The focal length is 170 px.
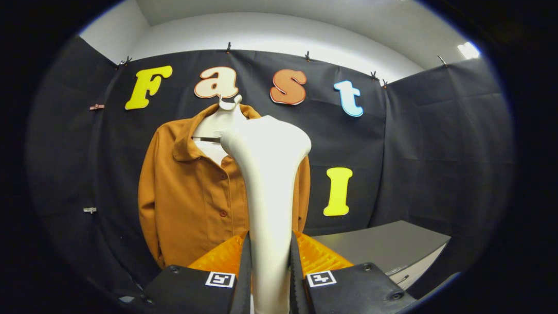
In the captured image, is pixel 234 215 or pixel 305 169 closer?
pixel 234 215

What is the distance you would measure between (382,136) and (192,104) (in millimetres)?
1228

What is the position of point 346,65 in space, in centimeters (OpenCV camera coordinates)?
(54.6, -83.0, 107.1)

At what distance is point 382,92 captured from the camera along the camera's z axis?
42.85 inches

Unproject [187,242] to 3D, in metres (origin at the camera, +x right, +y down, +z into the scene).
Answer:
(-0.220, 0.238, 0.313)

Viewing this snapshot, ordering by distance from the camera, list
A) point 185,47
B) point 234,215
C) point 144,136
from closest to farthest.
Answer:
point 234,215
point 144,136
point 185,47

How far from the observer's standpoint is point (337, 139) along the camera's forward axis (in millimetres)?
941

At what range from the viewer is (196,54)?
797 millimetres

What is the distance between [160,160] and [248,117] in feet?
0.84

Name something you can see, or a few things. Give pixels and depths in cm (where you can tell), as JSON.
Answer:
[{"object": "grey table", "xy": [391, 247], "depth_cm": 35.7}, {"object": "garment steamer", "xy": [268, 184], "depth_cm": 12.1}, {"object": "white hanger", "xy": [218, 122]}, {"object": "shirt", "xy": [191, 199], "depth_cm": 33.7}, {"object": "small square marker", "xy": [220, 279], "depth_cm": 5.8}]

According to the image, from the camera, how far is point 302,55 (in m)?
0.99

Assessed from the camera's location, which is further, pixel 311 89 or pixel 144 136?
pixel 311 89

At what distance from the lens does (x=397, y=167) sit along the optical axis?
0.93 meters

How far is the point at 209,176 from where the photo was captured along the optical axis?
34.9cm

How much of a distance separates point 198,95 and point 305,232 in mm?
1063

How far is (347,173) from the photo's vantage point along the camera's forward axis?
947 mm

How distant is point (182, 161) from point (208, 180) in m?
0.08

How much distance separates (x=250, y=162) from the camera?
126 mm
